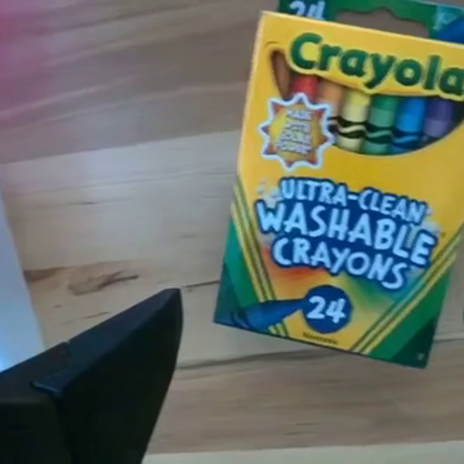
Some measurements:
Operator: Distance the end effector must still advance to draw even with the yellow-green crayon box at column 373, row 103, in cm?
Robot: approximately 2.8 cm
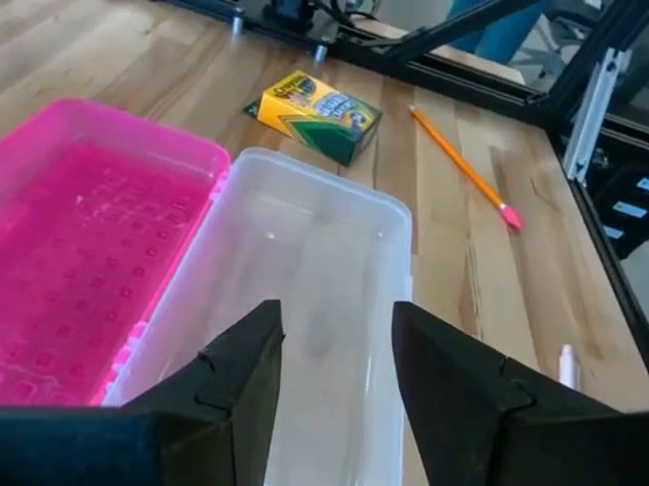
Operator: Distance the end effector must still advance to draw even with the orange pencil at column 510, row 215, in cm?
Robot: approximately 29.6 cm
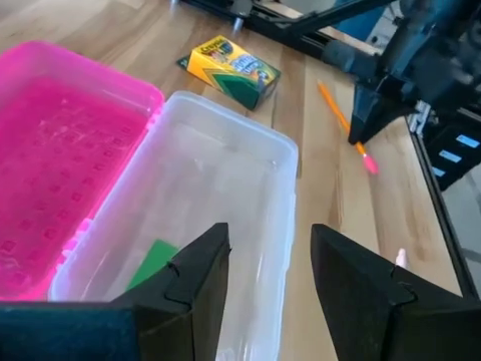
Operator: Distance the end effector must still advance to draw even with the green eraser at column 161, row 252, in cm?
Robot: approximately 10.5 cm
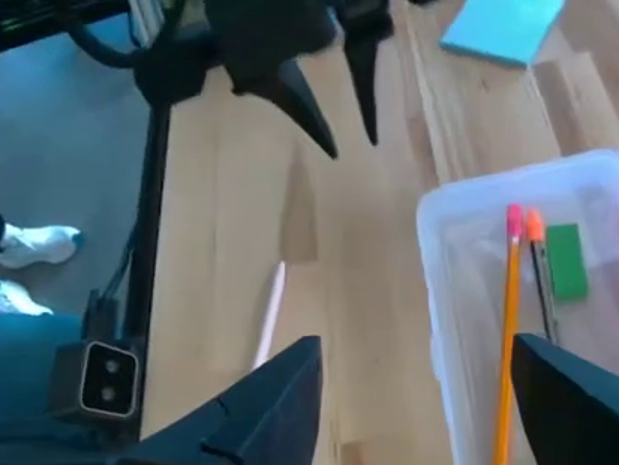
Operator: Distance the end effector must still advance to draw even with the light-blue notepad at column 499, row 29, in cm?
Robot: approximately 34.5 cm
